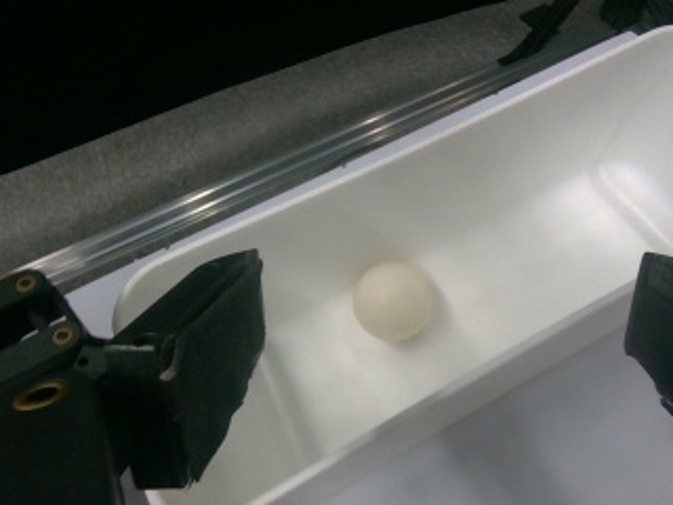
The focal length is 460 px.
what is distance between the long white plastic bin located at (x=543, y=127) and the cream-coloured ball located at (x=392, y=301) 11.8 centimetres.
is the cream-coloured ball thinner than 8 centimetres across Yes.
